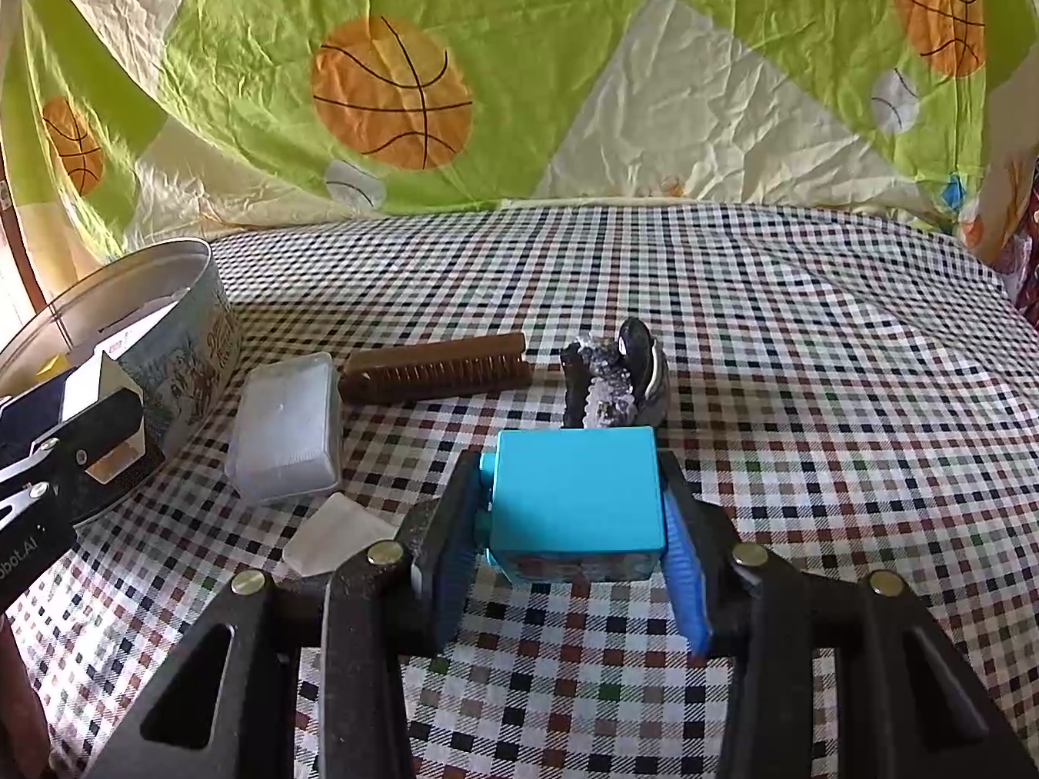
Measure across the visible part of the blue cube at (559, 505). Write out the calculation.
Real size ≈ 3.7 cm
Edges: (490, 507), (661, 503)
Size in the image = sqrt((661 - 490)^2 + (507 - 503)^2) = 171 px
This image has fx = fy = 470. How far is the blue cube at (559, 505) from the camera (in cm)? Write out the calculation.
Distance = focal length * real size / size in the image = 470 * 3.7 / 171 = 10.2 cm
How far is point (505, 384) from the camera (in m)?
0.238
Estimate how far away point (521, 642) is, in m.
0.132
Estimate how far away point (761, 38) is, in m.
0.328
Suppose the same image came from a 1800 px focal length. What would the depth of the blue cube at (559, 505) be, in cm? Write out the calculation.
Distance = focal length * real size / size in the image = 1800 * 3.7 / 171 = 38.9 cm
